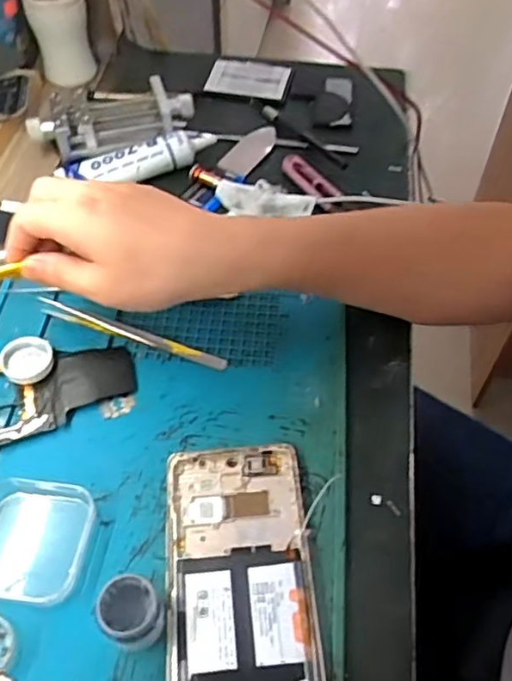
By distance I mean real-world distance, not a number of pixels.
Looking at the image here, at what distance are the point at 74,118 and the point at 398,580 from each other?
17.04 inches

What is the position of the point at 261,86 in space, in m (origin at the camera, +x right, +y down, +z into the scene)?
(0.005, -0.247, 0.607)

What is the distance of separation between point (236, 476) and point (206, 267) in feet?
0.398

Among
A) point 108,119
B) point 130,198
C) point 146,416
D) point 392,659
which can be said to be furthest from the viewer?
point 108,119

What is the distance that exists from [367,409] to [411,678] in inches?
6.02

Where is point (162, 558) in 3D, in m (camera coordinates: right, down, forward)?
(-0.051, 0.118, 0.338)

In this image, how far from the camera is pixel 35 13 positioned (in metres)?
0.575

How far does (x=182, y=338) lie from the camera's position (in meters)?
0.428

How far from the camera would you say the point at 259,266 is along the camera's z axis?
346 mm

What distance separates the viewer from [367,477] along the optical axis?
365mm

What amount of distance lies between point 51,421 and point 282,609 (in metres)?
0.178

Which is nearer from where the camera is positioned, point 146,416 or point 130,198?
point 130,198

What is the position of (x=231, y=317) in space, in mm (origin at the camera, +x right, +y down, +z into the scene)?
(-17, -16, 436)

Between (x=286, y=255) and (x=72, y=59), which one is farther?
(x=72, y=59)

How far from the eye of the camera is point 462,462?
64.3 centimetres

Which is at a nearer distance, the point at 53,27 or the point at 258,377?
the point at 258,377

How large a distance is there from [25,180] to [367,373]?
344 mm

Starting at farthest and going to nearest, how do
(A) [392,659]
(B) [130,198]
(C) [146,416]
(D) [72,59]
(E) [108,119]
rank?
(D) [72,59]
(E) [108,119]
(C) [146,416]
(B) [130,198]
(A) [392,659]

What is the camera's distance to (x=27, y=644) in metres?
0.307

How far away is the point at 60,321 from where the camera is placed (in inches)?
16.98

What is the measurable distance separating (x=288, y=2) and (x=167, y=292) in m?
2.192

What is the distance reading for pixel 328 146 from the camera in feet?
1.803

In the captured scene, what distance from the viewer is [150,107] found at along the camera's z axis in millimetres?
554
